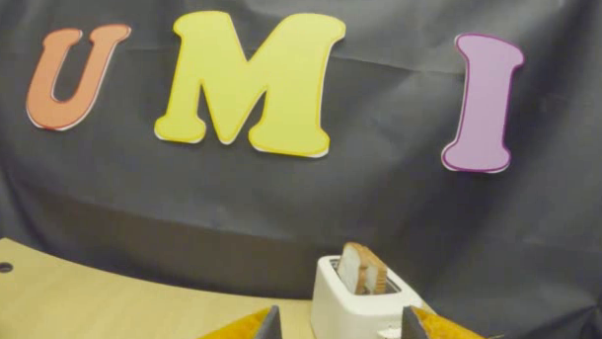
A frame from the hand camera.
**Question:** Need to know how much deeper the surface at (479, 36) is than the white toaster near (355, 310). Measure in cm. Answer in JSON.
**Answer:** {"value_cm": 16.9}

**Question:** Tell me if the surface at (597, 230) is beyond 21 centimeters from the camera. Answer in JSON.
**Answer:** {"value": true}

**Question:** The white toaster near (355, 310) from the surface at (430, 201), distance? Measure in cm. Answer in JSON.
**Answer:** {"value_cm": 30.2}

**Question:** i need the depth for the surface at (430, 201)
Measure in cm. Answer in JSON.
**Answer:** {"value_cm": 56.9}

**Question:** What distance separates the surface at (87, 164) from the camera? Measure in cm. Answer in JSON.
**Answer:** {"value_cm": 60.8}

